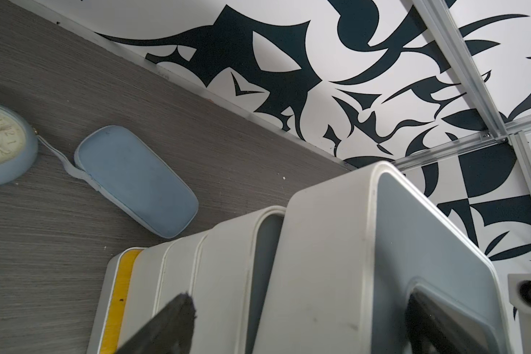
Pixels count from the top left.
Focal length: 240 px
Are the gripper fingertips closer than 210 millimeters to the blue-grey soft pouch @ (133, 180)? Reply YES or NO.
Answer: NO.
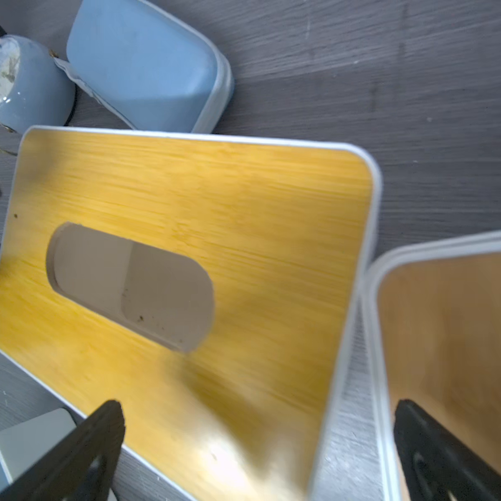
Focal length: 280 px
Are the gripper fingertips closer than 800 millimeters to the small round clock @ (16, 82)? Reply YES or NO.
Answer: YES.
